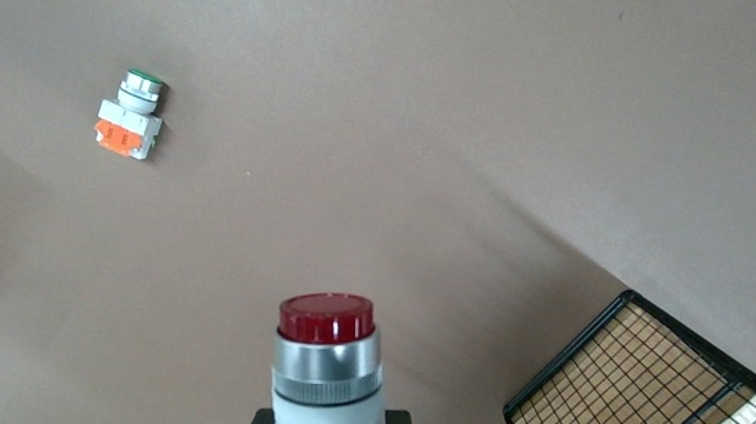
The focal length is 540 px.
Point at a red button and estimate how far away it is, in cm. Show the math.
Pixel: (328, 319)
Edge pixels: (281, 319), (372, 319)
Apparent size = 372 - 281 = 91 px
Real size ≈ 2.3 cm
Depth = focal length · real size / apparent size = 540 · 2.3 / 91 = 13.6 cm
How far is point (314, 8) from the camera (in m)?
0.406
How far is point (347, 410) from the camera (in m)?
0.130
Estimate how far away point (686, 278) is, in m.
0.454
